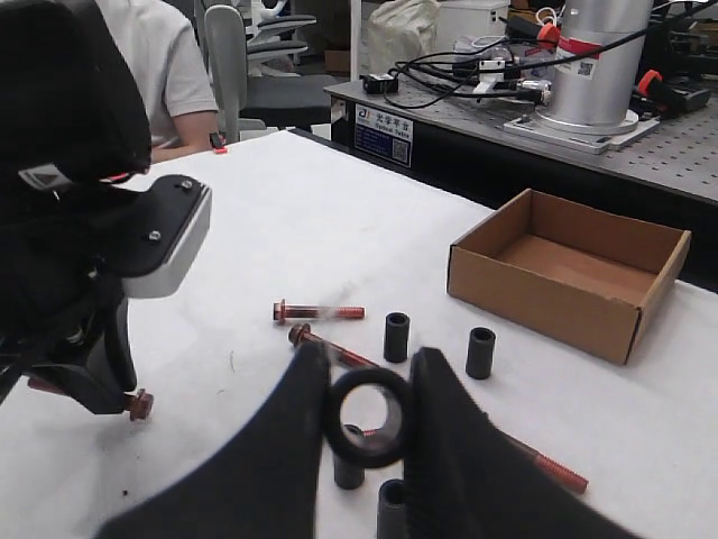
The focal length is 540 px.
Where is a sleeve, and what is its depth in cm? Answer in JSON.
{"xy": [187, 90], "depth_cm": 110.9}
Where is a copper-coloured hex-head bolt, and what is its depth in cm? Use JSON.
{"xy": [283, 311], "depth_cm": 42.2}
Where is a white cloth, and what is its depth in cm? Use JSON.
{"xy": [153, 34], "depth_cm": 104.1}
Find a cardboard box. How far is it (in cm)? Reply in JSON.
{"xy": [585, 275], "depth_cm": 49.1}
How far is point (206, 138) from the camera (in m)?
1.166
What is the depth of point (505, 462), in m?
0.077
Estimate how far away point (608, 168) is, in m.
0.567
